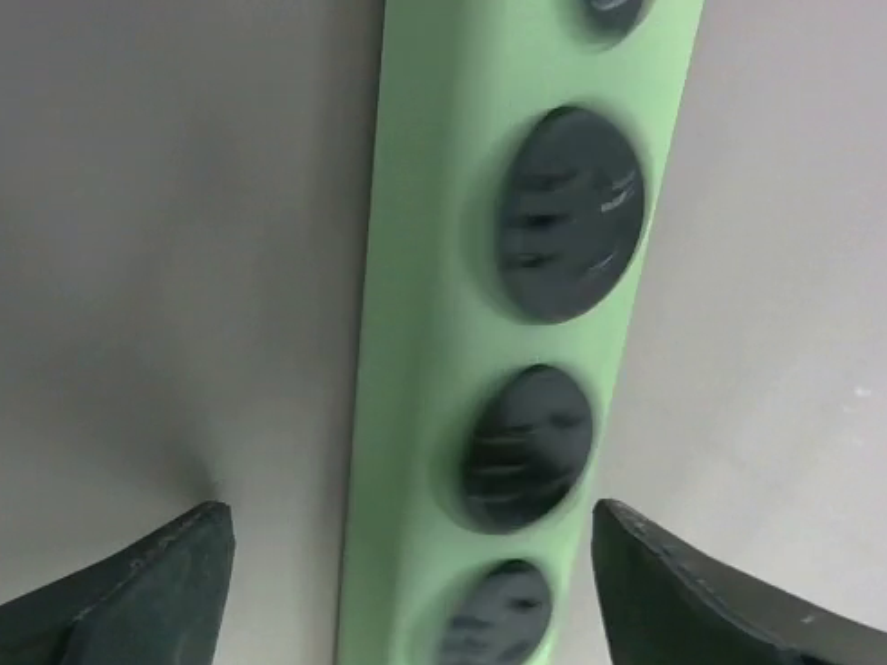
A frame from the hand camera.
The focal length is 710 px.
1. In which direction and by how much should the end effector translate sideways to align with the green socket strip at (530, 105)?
Right: 18 millimetres.
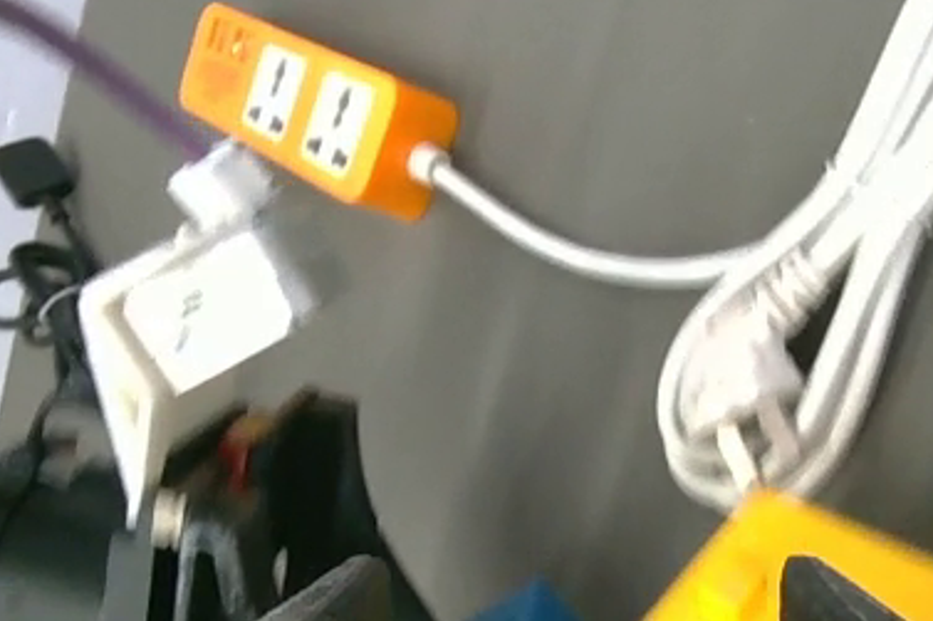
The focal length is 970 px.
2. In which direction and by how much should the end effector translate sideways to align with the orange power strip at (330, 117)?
Left: 103 millimetres.
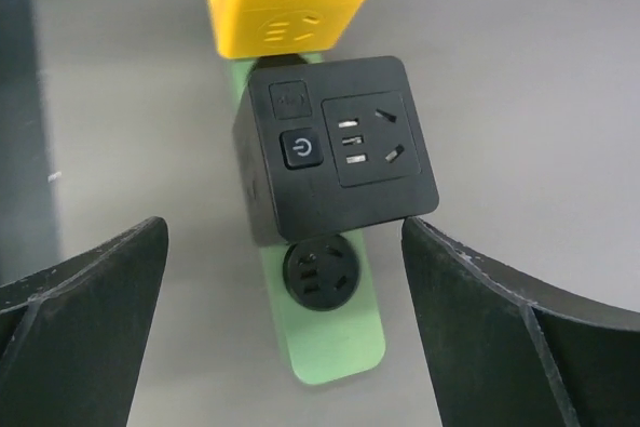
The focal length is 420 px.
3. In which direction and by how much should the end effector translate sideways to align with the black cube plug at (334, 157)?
Right: 17 millimetres.
